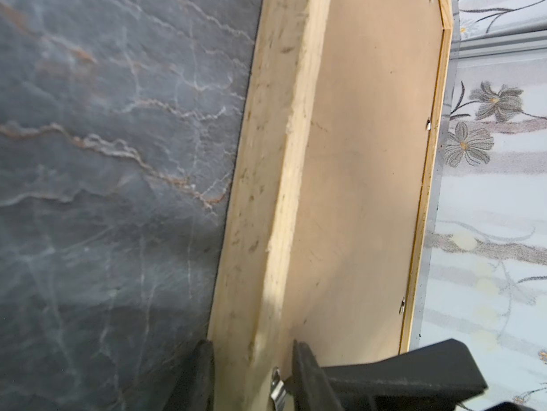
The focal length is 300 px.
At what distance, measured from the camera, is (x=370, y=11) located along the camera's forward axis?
0.534 ft

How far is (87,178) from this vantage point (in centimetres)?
6.3

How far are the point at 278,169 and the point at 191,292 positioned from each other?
4.6 centimetres

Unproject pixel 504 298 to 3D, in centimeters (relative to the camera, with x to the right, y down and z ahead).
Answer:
(47.0, 17.6, 65.4)

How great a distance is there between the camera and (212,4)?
0.276 ft

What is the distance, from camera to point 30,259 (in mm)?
57

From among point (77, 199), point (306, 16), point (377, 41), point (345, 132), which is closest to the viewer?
point (77, 199)

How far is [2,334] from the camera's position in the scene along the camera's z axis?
55 mm

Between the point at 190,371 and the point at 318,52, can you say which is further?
the point at 318,52

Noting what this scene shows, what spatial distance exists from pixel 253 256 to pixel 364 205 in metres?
0.11

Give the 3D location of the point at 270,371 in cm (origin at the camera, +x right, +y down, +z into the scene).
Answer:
(-0.1, 5.1, 10.3)

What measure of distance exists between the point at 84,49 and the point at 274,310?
0.279ft

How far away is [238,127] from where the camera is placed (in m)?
0.10

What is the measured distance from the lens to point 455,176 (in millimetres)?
715

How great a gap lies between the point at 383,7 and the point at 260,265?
0.17 m

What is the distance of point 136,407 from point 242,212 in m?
0.06

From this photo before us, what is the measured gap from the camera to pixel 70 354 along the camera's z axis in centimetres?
6.7

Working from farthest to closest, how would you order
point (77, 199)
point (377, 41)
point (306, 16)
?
point (377, 41), point (306, 16), point (77, 199)

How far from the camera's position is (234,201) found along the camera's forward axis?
102 millimetres

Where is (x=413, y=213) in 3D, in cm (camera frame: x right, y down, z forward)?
(15.1, 0.7, 33.7)

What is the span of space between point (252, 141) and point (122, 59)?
46mm

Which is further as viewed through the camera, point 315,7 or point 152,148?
point 315,7

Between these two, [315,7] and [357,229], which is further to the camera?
[357,229]
